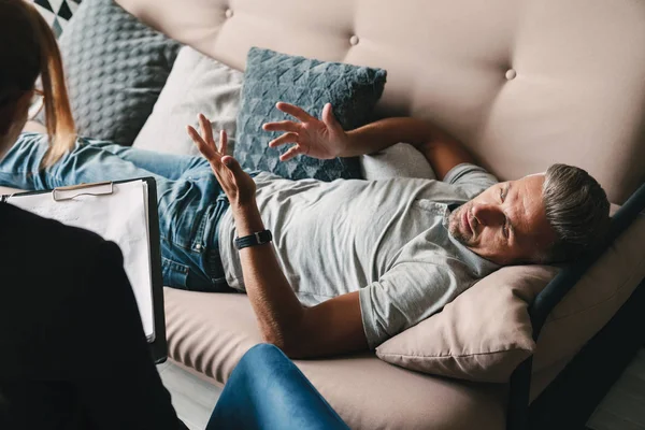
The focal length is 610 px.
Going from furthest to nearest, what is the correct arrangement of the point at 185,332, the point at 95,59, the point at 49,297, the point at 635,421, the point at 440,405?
the point at 95,59
the point at 635,421
the point at 185,332
the point at 440,405
the point at 49,297

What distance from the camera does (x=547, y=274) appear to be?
123 cm

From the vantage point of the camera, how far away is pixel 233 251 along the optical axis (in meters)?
1.52

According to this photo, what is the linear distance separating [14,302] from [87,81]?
5.81 feet

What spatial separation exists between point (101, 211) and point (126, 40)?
1.17 m

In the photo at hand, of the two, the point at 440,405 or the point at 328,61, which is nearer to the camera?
the point at 440,405

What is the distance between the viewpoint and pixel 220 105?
198 centimetres

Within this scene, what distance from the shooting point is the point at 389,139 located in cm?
168

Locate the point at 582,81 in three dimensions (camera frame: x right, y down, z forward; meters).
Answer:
(0.63, -0.33, 1.49)

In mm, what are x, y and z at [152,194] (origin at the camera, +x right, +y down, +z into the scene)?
(-333, -41, 1191)

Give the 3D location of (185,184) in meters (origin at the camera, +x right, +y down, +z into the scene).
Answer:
(-0.37, -0.08, 1.66)

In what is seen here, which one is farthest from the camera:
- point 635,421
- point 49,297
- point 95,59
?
point 95,59

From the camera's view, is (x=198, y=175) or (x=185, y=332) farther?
(x=198, y=175)

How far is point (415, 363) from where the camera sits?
3.84 feet

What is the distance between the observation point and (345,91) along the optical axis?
5.53ft

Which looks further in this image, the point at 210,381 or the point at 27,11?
the point at 210,381

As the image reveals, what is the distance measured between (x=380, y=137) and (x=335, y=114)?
140mm

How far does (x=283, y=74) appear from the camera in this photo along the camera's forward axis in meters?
1.78

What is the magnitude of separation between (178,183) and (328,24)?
2.23 feet

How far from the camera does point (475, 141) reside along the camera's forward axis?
66.4 inches

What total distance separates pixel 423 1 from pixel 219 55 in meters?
0.78

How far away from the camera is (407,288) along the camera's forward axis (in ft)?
4.13

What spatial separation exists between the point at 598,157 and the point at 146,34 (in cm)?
157
